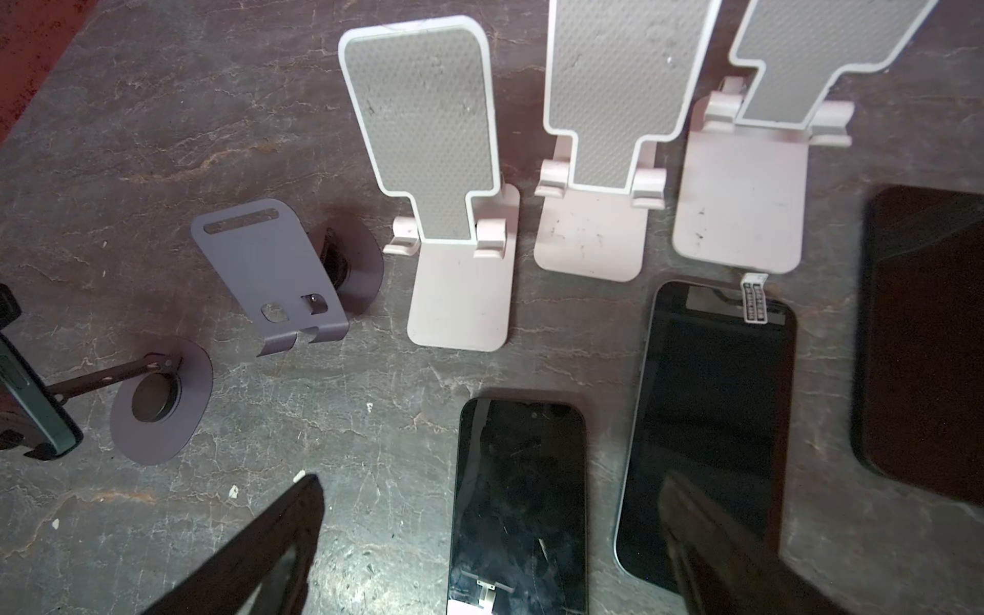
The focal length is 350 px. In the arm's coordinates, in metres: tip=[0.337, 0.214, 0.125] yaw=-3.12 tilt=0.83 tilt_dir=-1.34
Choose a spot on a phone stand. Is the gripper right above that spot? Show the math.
Phone stand: pixel (418, 73)
Spot straight below the gripper: (525, 461)
Error right in the picture: about -0.025 m
Error up in the picture: about 0.147 m
Picture right, in the arm's axes = (cos(yaw), sin(yaw)) = (cos(-3.12), sin(-3.12)) = (-1.000, -0.022)
Picture up, in the arm's axes = (-sin(yaw), cos(yaw)) = (0.022, -1.000)
Move = error right * picture right + error up * picture up = -0.025 * (-1.000, -0.022) + 0.147 * (0.022, -1.000) = (0.028, -0.146) m
Target = tip + move = (0.337, 0.214) + (0.028, -0.146) = (0.365, 0.068) m
Length of the move = sqrt(0.028^2 + (-0.146)^2) = 0.149 m
Lined up (within 0.02 m)? 0.149 >= 0.02, so no
